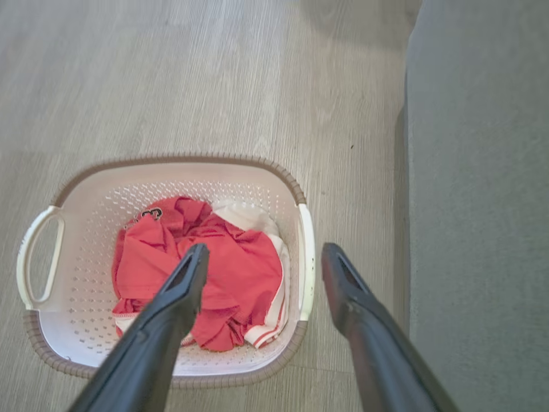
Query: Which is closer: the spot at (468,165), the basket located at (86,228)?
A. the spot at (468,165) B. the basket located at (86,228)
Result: A.
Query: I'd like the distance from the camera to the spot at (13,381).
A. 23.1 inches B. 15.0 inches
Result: B.
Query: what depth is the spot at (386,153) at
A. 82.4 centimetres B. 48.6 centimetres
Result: B.
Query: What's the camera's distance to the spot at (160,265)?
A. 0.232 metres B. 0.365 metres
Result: B.
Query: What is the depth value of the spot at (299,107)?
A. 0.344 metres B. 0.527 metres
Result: B.
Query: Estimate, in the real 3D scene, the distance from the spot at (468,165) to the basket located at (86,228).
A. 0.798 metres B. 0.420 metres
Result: B.
